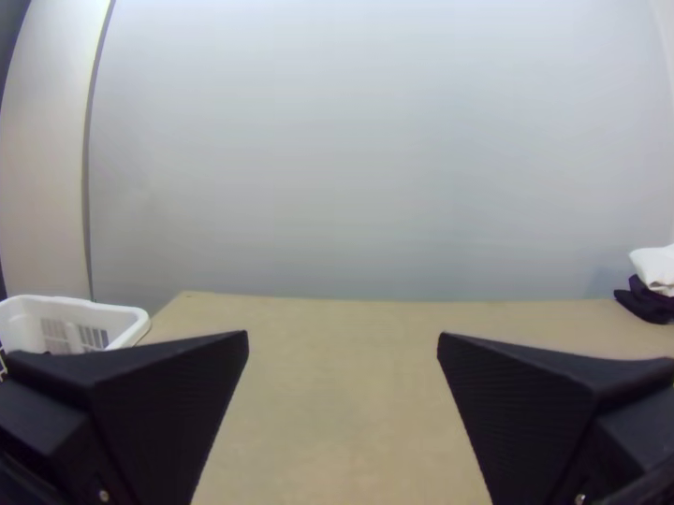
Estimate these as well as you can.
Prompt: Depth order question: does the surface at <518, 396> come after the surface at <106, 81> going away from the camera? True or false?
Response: False.

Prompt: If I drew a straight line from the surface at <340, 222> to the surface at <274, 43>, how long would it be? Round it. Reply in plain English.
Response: Around 42cm, point to point.

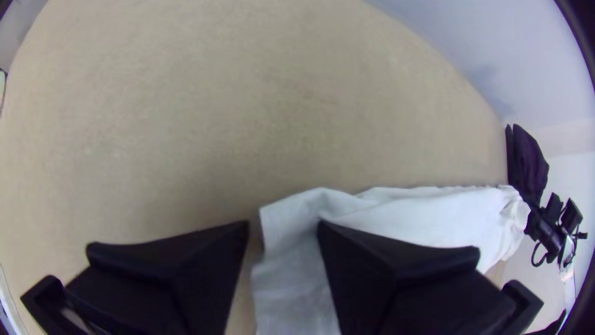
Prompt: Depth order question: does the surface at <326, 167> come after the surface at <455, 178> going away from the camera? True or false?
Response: False.

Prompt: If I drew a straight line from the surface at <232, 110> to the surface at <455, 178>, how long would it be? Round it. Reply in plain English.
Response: Around 26cm, point to point.

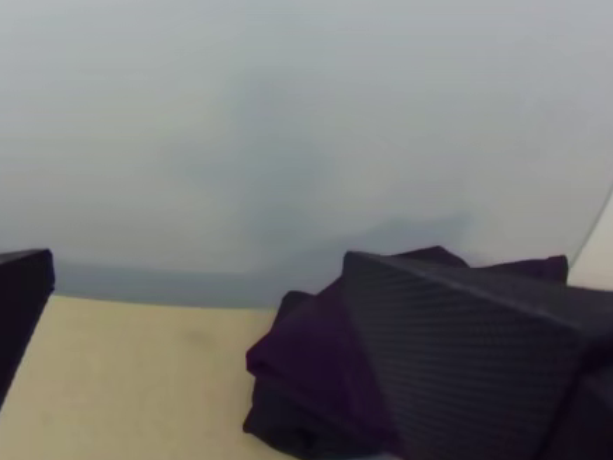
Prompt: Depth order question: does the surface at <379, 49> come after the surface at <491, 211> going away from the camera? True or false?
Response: False.

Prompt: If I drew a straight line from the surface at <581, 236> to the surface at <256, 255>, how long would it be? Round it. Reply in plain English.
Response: Around 54cm, point to point.

